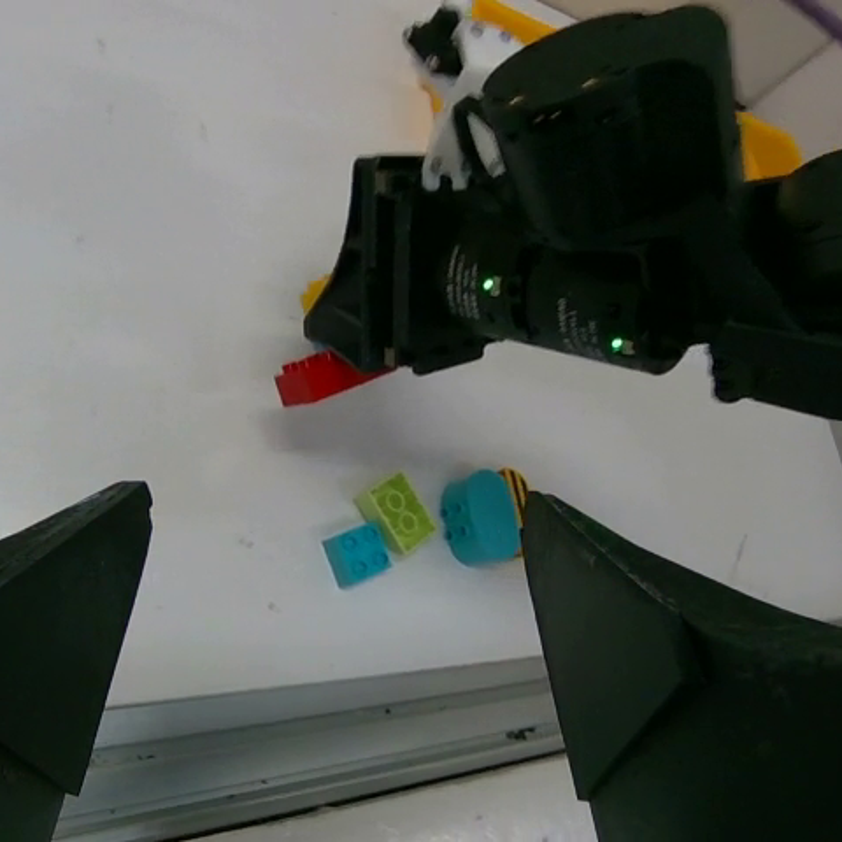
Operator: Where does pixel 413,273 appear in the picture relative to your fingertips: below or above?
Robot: Above
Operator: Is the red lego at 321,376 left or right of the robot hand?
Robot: Left
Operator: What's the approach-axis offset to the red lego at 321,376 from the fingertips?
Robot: 172 millimetres
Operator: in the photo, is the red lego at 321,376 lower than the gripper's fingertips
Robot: No
